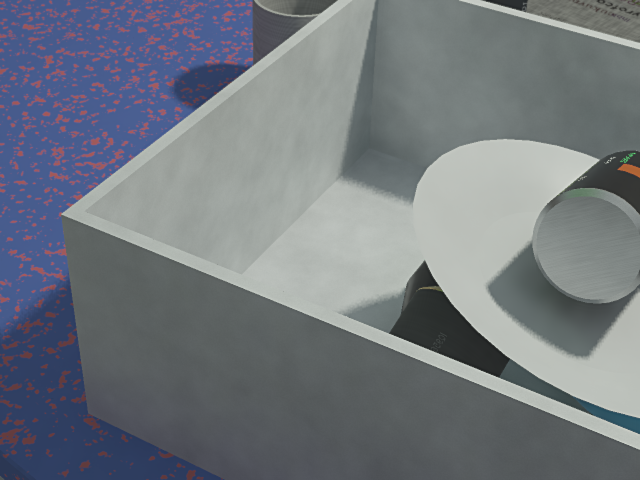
What is the distance between the camera and point 478,103?
~38.3 in
Point 262,109 — depth?
~33.5 in
Estimate the distance from the camera to point 539,326.
~28.6 in
From this vantage point, how far off is point 58,253?
~36.7 in
How far does point 309,175 lie from the point of view of this shot?
~38.0 in
Which is closer: point 131,150, point 541,429?
point 541,429
Based on this photo, what's the distance between point 58,253 and point 131,150?
~6.1 in
